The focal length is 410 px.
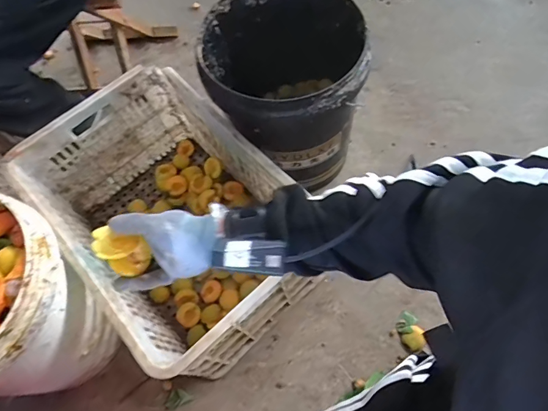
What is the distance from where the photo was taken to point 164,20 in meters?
1.418

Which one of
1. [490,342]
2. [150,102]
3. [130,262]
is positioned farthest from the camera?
[150,102]

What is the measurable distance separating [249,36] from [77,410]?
87.4 cm

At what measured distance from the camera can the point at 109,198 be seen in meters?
1.046

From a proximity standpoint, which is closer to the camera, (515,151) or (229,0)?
(229,0)

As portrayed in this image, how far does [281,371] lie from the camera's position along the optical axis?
2.714ft

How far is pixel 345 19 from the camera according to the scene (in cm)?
84.2

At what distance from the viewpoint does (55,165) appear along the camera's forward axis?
87.0cm

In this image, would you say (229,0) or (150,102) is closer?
(229,0)

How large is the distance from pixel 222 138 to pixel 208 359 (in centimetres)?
40.3

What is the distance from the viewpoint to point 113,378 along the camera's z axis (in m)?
0.880

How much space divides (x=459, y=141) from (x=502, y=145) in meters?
0.103

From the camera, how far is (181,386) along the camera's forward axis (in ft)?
2.751

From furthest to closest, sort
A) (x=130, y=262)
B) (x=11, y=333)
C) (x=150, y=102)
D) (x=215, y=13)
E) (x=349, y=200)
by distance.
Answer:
(x=150, y=102) → (x=215, y=13) → (x=11, y=333) → (x=130, y=262) → (x=349, y=200)

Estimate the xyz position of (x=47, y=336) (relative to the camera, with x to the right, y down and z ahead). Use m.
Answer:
(-0.345, 0.201, 0.657)

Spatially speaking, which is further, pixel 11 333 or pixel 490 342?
pixel 11 333

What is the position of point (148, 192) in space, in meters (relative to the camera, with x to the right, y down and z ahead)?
(-0.310, -0.034, 1.042)

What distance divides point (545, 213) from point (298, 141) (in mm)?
591

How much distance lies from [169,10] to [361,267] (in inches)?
54.48

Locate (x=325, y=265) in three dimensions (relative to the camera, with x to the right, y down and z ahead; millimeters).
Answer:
(52, 61, 409)

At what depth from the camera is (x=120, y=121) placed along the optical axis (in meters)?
0.914

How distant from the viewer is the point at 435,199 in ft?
0.963

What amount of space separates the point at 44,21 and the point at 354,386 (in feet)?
3.190
